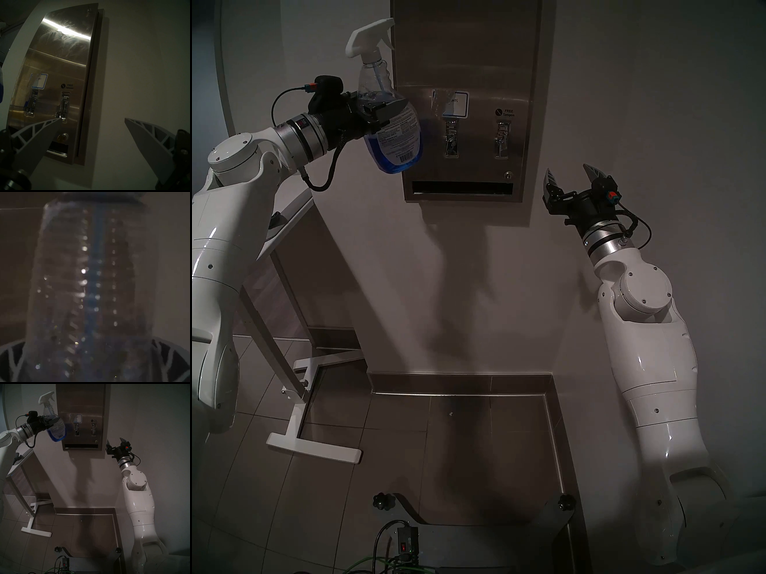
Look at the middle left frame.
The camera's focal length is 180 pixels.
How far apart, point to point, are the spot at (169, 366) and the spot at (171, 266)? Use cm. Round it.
Best guess: 56 cm.
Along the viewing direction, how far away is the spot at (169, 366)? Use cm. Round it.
It's about 8 cm away.
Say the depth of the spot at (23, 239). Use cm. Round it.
I'd estimate 23 cm.
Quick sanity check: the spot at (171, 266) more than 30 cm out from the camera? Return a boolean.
True
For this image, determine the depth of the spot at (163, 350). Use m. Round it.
Roughly 0.09 m.
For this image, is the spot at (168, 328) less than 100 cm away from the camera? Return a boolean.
True
